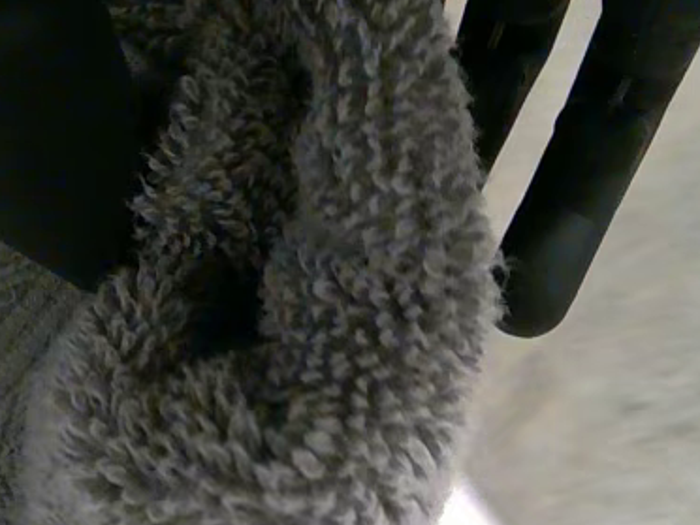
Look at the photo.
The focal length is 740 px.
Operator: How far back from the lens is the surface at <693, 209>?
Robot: Close to 633 mm.
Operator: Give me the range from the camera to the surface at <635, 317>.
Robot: It's roughly 628 mm from the lens.
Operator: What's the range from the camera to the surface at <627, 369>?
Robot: Roughly 619 mm.
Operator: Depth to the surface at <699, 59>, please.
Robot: I'd estimate 665 mm.
